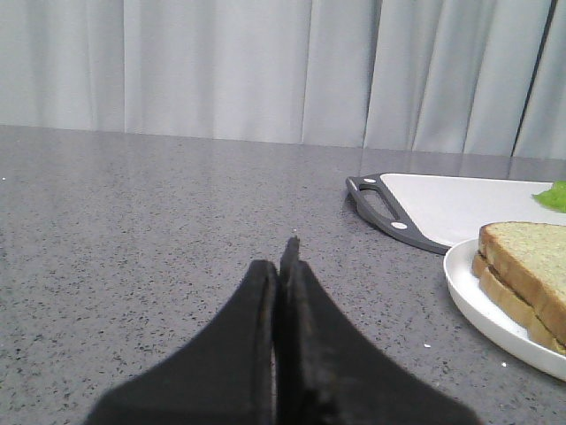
- How far is pixel (217, 315) from where the picture was taken?
[a] 132 millimetres
[b] 89 millimetres
[c] 196 millimetres
[d] 60 millimetres
- [b] 89 millimetres
- Compared with pixel (48, 64), is pixel (357, 252) closer to the camera?
[a] Yes
[b] No
- [a] Yes
- Work out how far pixel (48, 64) is from pixel (225, 374).
[a] 535 millimetres
[b] 356 millimetres
[c] 237 millimetres
[d] 802 millimetres
- [d] 802 millimetres
- Can you tell me which is farther away, pixel (512, 158) or pixel (396, 181)?
[a] pixel (396, 181)
[b] pixel (512, 158)
- [b] pixel (512, 158)
